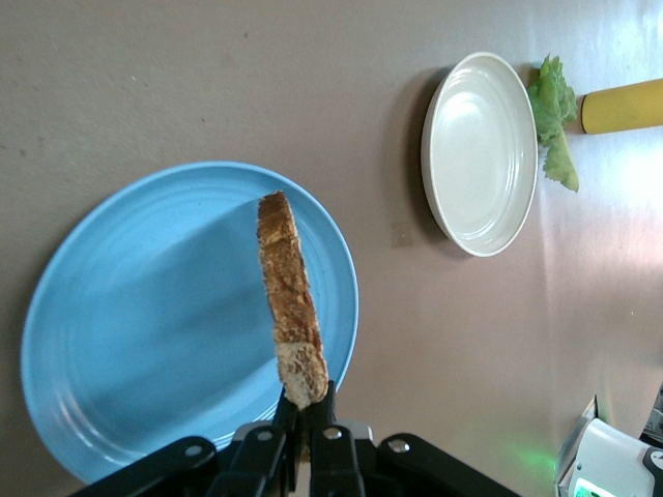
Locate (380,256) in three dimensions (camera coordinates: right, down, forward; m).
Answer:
(0.040, 0.003, 0.348)

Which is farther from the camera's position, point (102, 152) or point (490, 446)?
point (490, 446)

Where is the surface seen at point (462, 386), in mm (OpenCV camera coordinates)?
(143, 150, 449)

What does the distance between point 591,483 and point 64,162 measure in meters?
0.825

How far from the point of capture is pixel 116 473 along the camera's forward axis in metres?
0.100

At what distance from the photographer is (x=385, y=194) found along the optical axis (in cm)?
34.7

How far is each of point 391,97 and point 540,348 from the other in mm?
435

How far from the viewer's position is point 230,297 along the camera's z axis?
0.253m

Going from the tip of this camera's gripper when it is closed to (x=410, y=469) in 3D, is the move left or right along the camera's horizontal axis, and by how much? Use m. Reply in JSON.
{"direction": "right", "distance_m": 0.029}

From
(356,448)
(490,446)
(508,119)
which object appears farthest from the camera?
(490,446)

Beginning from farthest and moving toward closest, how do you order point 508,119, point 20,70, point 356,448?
point 508,119
point 20,70
point 356,448

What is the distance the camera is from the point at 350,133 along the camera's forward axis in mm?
316

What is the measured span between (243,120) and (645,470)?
30.22 inches

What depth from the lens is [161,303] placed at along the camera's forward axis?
0.225m

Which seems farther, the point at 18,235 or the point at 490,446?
the point at 490,446

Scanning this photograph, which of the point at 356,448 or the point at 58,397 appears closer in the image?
the point at 356,448

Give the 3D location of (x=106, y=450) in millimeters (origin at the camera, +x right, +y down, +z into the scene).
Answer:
(-119, 103, 207)

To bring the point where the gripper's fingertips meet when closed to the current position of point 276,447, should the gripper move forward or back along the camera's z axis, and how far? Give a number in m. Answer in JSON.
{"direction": "back", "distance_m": 0.052}

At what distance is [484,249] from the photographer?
422 mm

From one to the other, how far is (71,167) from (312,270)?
0.520ft

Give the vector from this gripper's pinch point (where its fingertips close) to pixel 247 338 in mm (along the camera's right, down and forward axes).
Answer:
(-47, -6, 98)

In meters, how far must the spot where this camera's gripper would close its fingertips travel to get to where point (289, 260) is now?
0.063

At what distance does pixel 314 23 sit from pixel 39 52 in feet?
0.568

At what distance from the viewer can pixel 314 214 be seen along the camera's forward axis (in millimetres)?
274

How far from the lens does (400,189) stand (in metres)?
0.358

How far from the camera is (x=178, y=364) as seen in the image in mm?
233

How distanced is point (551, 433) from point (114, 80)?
0.728 m
